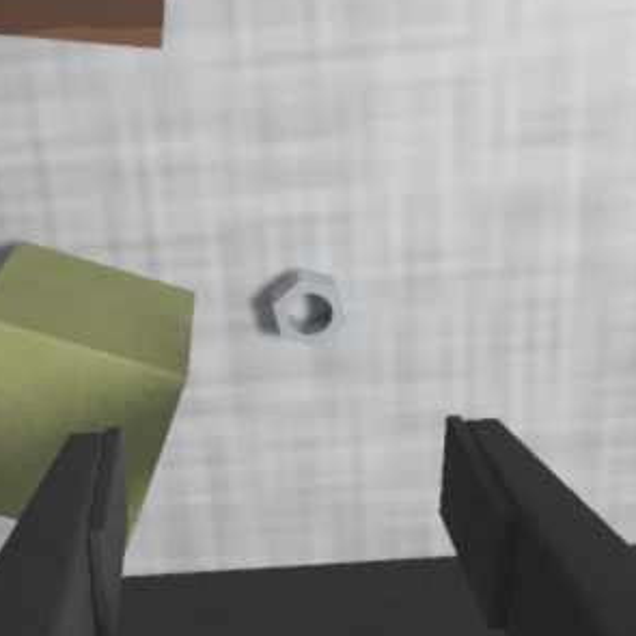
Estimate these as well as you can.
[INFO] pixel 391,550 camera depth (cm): 24
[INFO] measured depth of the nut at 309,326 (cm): 21
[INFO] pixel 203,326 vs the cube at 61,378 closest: cube at 61,378
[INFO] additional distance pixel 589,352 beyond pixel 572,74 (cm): 3
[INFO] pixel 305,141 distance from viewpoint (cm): 19
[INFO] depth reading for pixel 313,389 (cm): 22
